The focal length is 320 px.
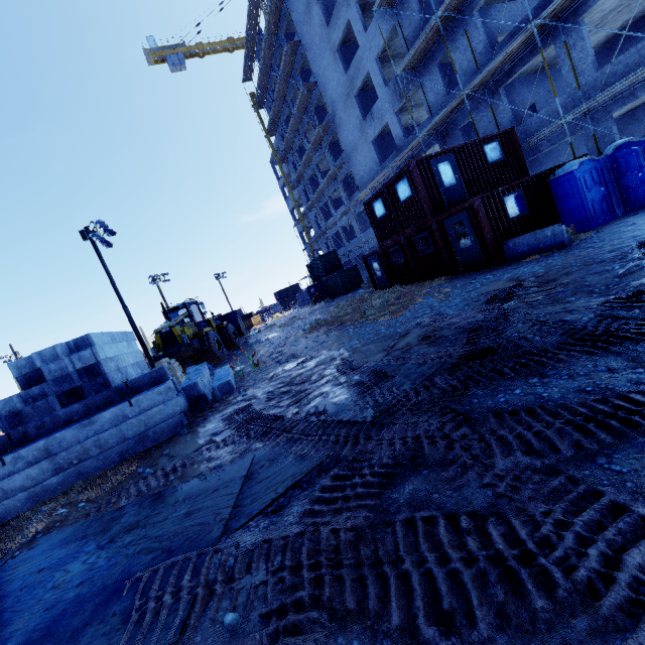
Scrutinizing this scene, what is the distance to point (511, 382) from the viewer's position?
3.87 metres

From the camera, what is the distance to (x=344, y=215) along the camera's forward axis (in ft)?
120

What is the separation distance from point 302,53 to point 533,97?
24071 mm

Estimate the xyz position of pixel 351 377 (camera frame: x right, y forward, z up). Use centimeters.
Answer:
(56, 629, -107)

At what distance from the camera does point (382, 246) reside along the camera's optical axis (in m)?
18.2

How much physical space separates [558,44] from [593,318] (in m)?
16.6

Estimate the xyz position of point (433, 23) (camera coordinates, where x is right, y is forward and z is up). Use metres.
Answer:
(5.94, 17.19, 15.93)

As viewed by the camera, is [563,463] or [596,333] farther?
[596,333]

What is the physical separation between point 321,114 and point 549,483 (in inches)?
1622

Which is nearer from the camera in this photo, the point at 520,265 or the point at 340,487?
the point at 340,487

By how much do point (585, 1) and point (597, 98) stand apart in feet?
13.8

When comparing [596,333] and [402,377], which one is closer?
[596,333]

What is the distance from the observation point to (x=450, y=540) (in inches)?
82.2

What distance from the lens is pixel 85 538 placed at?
4055 mm

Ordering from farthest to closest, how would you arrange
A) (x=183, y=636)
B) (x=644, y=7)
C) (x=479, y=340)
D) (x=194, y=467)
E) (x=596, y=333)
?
(x=644, y=7), (x=479, y=340), (x=194, y=467), (x=596, y=333), (x=183, y=636)

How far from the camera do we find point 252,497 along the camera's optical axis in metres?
3.56

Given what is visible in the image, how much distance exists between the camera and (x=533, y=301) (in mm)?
6531

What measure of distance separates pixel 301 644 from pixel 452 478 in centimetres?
158

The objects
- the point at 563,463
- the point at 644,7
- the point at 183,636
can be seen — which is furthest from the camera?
the point at 644,7

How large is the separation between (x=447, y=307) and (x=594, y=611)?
24.8 ft

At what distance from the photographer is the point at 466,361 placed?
193 inches

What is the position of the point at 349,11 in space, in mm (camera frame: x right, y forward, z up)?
(2000, 24156, 23288)

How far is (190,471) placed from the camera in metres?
4.89
